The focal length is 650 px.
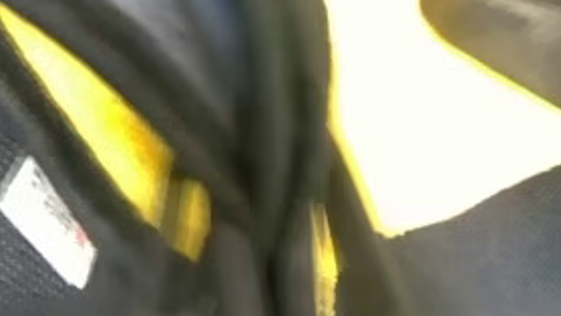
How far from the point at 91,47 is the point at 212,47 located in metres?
0.02

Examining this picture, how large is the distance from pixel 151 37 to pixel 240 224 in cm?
2.8

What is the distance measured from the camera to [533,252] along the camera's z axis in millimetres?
189

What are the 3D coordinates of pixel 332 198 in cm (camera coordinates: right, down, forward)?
(0.7, 0.6, 9.1)

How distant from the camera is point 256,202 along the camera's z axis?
0.09 metres

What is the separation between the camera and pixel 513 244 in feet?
0.61

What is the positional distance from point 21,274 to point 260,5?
0.238 ft

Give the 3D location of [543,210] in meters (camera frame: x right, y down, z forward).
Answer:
(0.070, 0.015, 0.189)

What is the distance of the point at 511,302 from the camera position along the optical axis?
7.35 inches

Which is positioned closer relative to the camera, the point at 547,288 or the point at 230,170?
the point at 230,170

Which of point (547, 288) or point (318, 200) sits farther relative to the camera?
point (547, 288)

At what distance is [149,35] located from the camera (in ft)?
0.29

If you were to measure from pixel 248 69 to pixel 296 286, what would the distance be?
0.096 feet

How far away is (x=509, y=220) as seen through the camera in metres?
0.18

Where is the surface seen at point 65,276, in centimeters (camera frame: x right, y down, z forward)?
(-4.3, 2.4, 12.4)

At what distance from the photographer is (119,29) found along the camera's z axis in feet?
0.28

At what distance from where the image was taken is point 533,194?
18.6 centimetres

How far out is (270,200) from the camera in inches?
3.52

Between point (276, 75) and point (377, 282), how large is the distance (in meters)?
0.03

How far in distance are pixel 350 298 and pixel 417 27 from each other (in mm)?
63
